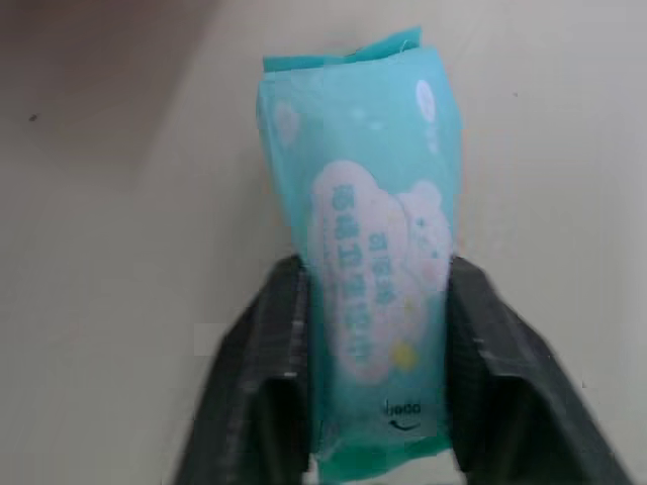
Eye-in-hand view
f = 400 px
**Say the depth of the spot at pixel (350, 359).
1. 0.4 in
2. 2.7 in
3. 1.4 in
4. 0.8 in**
2. 2.7 in

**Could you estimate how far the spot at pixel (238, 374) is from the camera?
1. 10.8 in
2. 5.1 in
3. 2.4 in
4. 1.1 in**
3. 2.4 in

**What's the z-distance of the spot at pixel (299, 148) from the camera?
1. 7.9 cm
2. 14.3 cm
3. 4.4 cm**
1. 7.9 cm

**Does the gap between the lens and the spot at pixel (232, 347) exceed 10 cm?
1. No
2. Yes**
1. No

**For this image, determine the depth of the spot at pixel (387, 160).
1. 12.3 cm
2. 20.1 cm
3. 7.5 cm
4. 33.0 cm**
3. 7.5 cm

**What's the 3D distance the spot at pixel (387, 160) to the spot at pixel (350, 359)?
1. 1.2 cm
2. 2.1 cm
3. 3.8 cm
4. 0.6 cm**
3. 3.8 cm

